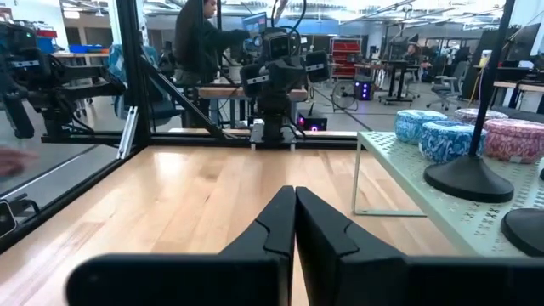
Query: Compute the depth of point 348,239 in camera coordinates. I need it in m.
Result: Approximately 0.064 metres.
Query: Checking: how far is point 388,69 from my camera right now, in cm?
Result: It's about 518.3 centimetres away.
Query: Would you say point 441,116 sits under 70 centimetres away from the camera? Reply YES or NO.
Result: YES
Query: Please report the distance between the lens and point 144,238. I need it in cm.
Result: Looks like 38.4 centimetres.
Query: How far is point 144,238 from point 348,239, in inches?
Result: They're about 15.3 inches apart.
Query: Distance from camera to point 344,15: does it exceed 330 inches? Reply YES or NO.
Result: NO
